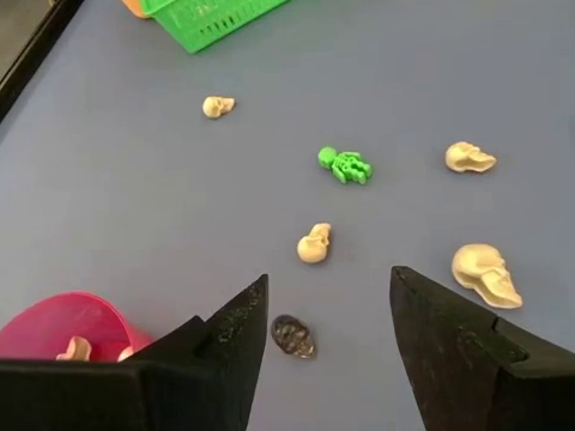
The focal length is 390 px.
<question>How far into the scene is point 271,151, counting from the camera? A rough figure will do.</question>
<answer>about 271 millimeters</answer>
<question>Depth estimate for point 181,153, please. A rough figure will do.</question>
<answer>about 300 millimeters</answer>
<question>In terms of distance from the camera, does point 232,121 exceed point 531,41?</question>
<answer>yes</answer>
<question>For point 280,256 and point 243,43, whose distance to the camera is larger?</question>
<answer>point 243,43</answer>
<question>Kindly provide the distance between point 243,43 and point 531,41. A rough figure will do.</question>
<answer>about 220 millimeters</answer>
